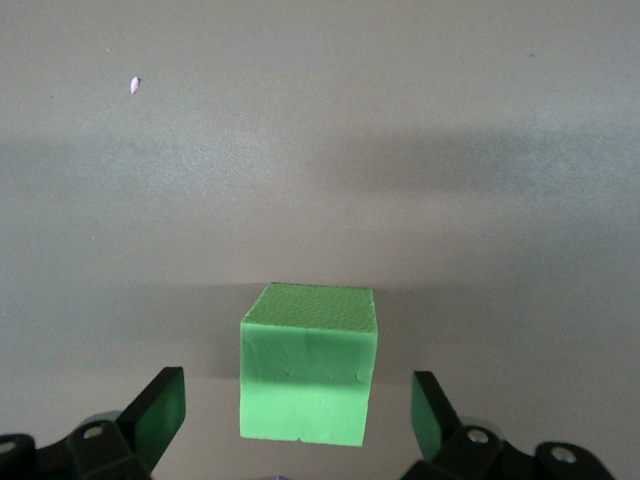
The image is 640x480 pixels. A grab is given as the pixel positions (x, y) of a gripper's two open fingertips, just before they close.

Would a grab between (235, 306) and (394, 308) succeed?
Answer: Yes

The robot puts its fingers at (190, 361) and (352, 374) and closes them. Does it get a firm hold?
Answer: No

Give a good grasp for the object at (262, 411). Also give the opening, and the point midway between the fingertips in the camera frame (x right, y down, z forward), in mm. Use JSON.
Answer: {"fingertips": [[234, 349], [388, 361]], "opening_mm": 83, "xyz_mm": [-7, 59, 207]}

